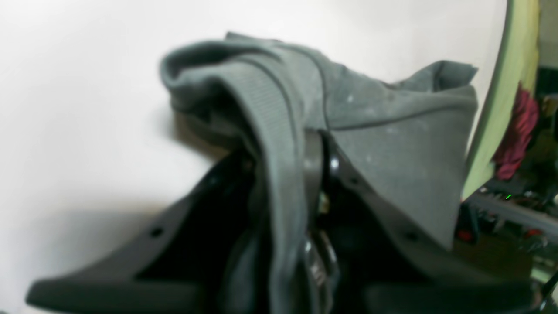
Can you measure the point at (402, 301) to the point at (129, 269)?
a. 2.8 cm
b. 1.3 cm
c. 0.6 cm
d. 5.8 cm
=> d. 5.8 cm
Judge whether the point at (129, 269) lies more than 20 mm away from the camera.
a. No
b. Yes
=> b. Yes
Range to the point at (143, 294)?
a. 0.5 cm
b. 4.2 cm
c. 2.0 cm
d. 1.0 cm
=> b. 4.2 cm
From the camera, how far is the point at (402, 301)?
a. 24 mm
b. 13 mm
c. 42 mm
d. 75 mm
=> c. 42 mm
